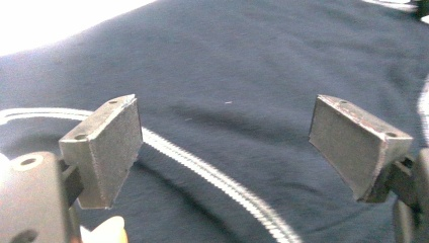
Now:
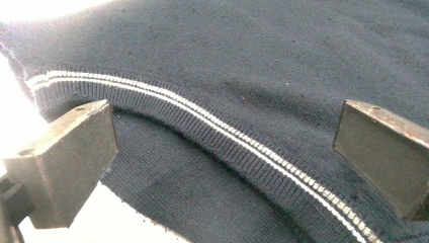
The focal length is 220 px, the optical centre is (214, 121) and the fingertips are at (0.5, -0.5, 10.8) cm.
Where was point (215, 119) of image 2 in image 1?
[158, 142]
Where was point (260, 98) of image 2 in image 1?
[203, 118]
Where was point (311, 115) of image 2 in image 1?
[247, 130]
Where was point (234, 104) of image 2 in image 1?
[179, 125]
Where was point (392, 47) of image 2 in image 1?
[326, 60]
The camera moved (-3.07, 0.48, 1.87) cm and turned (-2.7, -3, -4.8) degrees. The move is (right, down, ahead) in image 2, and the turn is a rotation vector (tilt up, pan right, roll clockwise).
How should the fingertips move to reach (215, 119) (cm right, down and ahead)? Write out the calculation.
Match in image 1: (158, 142)
Lens distortion: small
Without the rotation = (158, 142) rotated by (2.7, 3, 4.8) degrees = (169, 127)
Disparity in x = 169 - 215 = -46 px
Pixels from centre = 169 - 214 = -45 px
Depth = (focal length × move right - pixels from centre × move ahead) / disparity = (220 × (-3.07) - (-45) × 1.87) / (-46) = (-675.4 - (-84.15)) / (-46) = -591.25 / (-46) = 12.9 cm
Right of the camera = (x - centre x) × depth / focal length = (215 - 214) × 12.9 / 220 = 0.1 cm
Down from the camera = (y - centre y) × depth / focal length = (119 - 121) × 12.9 / 220 = -0.1 cm
From the fingertips = (right, down, depth) - fingertips = (0.1, -0.1, 12.9) - (0.5, -0.5, 10.8) = (-0.4, 0.4, 2.1) cm
Between the fingers? no
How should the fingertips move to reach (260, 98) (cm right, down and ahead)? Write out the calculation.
Match in image 1: (203, 118)
Lens distortion: small
Without the rotation = (203, 118) rotated by (2.7, 3, 4.8) degrees = (215, 107)
Disparity in x = 215 - 260 = -45 px
Pixels from centre = 215 - 214 = 1 px
Depth = (focal length × move right - pixels from centre × move ahead) / disparity = (220 × (-3.07) - 1 × 1.87) / (-45) = (-675.4 - 1.87) / (-45) = -677.27 / (-45) = 15.1 cm
Right of the camera = (x - centre x) × depth / focal length = (260 - 214) × 15.1 / 220 = 3.2 cm
Down from the camera = (y - centre y) × depth / focal length = (98 - 121) × 15.1 / 220 = -1.6 cm
From the fingertips = (right, down, depth) - fingertips = (3.2, -1.6, 15.1) - (0.5, -0.5, 10.8) = (2.7, -1.1, 4.3) cm
Between the fingers? no
